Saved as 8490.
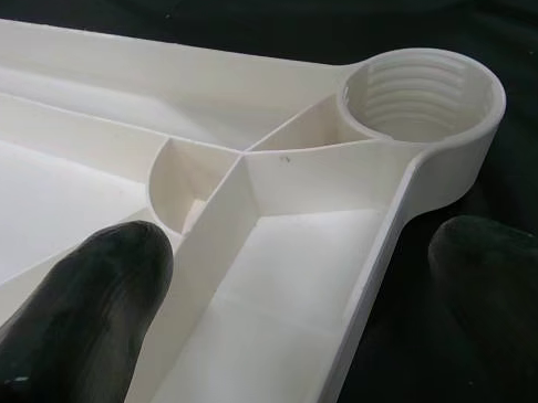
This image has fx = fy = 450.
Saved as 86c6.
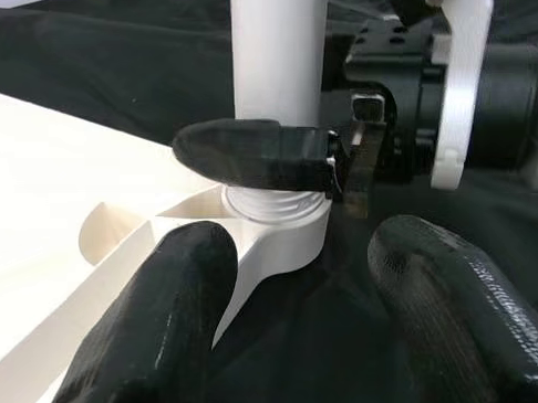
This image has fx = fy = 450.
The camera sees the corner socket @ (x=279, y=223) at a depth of 8.4 in.
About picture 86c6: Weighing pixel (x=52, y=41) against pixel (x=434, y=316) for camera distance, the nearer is pixel (x=434, y=316).
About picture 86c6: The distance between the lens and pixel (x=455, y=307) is 2.6 in.
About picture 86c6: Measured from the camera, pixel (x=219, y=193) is 9.0 in away.
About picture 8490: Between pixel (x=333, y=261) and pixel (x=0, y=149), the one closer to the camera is pixel (x=333, y=261).
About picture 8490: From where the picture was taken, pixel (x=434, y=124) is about 7.3 in away.
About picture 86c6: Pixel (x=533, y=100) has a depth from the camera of 6.1 in.
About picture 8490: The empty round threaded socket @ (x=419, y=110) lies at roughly 7.3 in from the camera.
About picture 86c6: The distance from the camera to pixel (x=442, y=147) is 6.3 in.
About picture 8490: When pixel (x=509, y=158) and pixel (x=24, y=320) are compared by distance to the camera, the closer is pixel (x=24, y=320).
